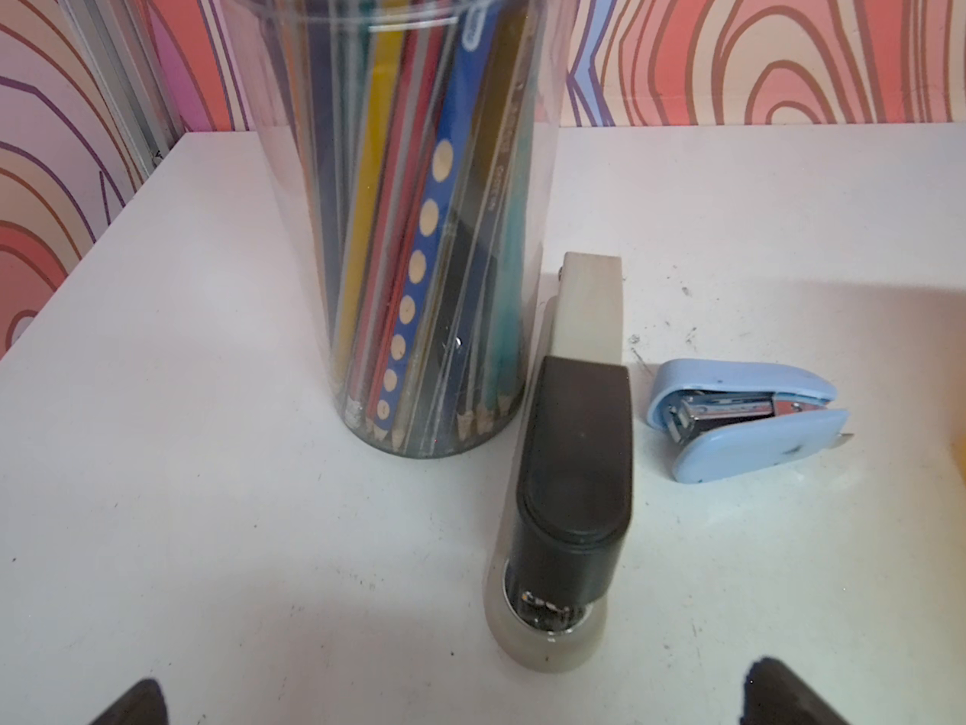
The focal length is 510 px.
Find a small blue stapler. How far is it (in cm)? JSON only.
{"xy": [745, 416], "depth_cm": 17.7}
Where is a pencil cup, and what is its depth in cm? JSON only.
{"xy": [399, 69], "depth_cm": 10.8}
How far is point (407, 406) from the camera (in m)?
0.182
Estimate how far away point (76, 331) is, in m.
0.263
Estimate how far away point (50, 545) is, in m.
0.193
